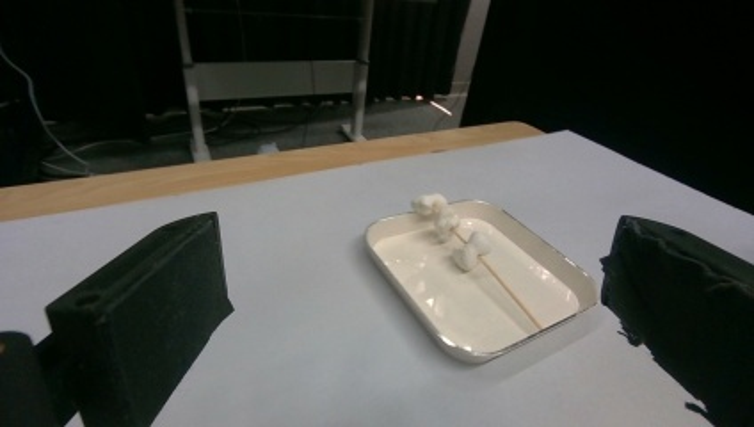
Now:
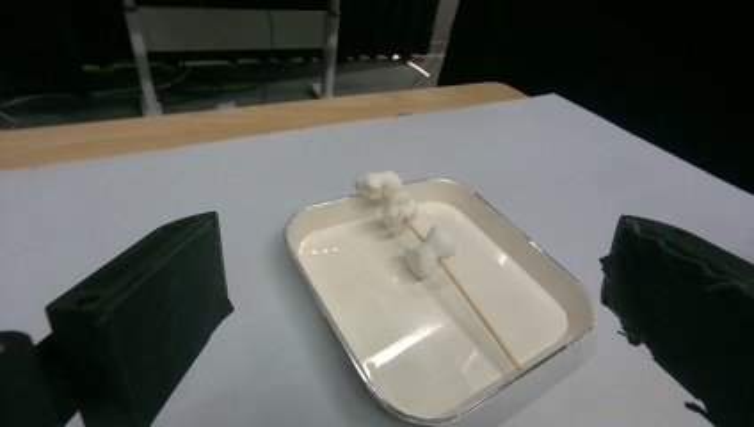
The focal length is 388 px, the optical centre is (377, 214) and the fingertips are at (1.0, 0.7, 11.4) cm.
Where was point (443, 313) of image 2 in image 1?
[484, 295]
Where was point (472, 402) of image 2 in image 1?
[507, 348]
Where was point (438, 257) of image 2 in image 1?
[478, 253]
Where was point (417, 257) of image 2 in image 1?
[462, 254]
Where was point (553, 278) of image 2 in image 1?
[567, 271]
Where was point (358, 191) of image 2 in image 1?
[414, 209]
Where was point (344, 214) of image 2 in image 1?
[404, 226]
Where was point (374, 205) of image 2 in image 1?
[426, 220]
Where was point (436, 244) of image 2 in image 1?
[476, 244]
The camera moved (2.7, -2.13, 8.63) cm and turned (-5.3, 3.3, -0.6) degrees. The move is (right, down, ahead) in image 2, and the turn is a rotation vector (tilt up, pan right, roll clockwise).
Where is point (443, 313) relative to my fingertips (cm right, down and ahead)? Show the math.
Same point in image 1: (484, 295)
Lens distortion: small
With the camera's turn undone = (484, 295) rotated by (5.3, -3.3, 0.6) degrees = (458, 258)
Shift in y = 258 - 313 = -55 px
Pixels from centre = 258 - 214 = 44 px
Depth = (focal length · move down - pixels from centre · move ahead) / shift = (388 · (-2.13) - 44 · 8.63) / (-55) = (-826.44 - 379.72) / (-55) = -1206.16 / (-55) = 21.9 cm
Right of the camera = (x - centre x) · depth / focal length = (443 - 377) · 21.9 / 388 = 3.7 cm
Down from the camera = (y - centre y) · depth / focal length = (313 - 214) · 21.9 / 388 = 5.6 cm
From the fingertips = (right, down, depth) - fingertips = (3.7, 5.6, 21.9) - (1.0, 0.7, 11.4) = (2.7, 4.9, 10.5) cm
If I closed now, would that point be between the fingertips? no
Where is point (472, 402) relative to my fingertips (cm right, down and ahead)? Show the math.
Same point in image 1: (507, 348)
Lens distortion: small
With the camera's turn undone = (507, 348) rotated by (5.3, -3.3, 0.6) degrees = (478, 308)
Shift in y = 308 - 402 = -94 px
Pixels from centre = 308 - 214 = 94 px
Depth = (focal length · move down - pixels from centre · move ahead) / shift = (388 · (-2.13) - 94 · 8.63) / (-94) = (-826.44 - 811.22) / (-94) = -1637.66 / (-94) = 17.4 cm
Right of the camera ≈ 4.3 cm
Down from the camera ≈ 8.6 cm
From the fingertips = (right, down, depth) - fingertips = (4.3, 8.6, 17.4) - (1.0, 0.7, 11.4) = (3.3, 7.9, 6.0) cm
If I closed now, would that point be between the fingertips? no
